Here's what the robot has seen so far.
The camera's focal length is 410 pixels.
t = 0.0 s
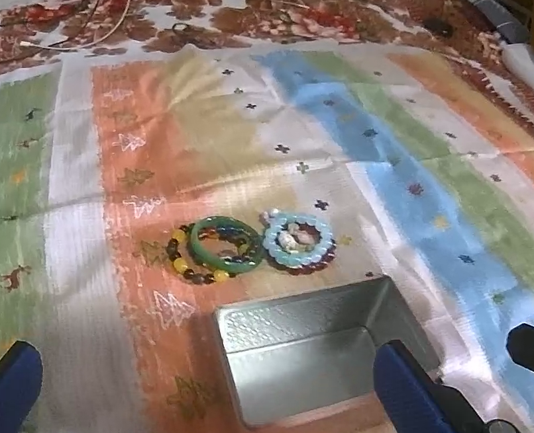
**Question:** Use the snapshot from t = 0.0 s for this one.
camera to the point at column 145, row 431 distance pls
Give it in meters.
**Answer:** roughly 0.244 m

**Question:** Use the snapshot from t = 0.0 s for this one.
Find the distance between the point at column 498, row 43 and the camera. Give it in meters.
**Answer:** roughly 1.048 m

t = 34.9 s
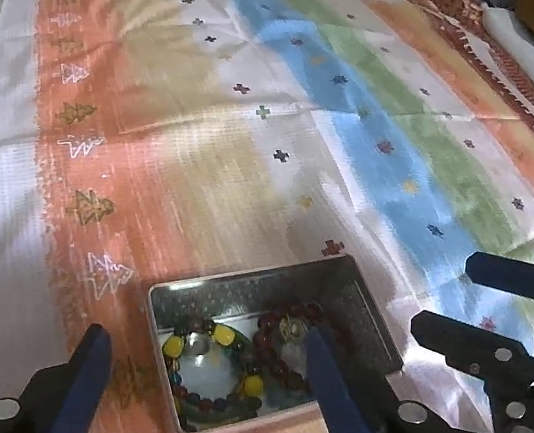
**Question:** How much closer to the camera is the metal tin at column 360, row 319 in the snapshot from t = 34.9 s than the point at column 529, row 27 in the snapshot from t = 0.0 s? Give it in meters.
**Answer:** 0.778 m

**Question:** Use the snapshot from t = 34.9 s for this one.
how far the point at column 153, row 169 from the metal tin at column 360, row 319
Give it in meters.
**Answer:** roughly 0.225 m

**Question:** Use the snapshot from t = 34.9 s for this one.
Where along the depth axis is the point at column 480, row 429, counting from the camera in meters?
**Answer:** roughly 0.267 m

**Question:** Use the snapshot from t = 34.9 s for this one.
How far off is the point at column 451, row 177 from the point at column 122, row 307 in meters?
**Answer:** roughly 0.416 m

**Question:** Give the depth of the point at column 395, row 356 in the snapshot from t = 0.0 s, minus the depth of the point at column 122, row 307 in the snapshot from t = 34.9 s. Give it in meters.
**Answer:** -0.171 m

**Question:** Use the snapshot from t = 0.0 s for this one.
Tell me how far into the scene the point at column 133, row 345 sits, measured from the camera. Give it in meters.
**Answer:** roughly 0.295 m

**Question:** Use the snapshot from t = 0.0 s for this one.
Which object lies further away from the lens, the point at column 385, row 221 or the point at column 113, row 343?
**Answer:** the point at column 385, row 221

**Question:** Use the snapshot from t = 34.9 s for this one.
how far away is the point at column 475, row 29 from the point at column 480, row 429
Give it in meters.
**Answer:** roughly 1.053 m

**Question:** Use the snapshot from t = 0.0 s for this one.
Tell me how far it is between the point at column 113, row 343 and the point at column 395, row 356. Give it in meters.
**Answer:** roughly 0.253 m

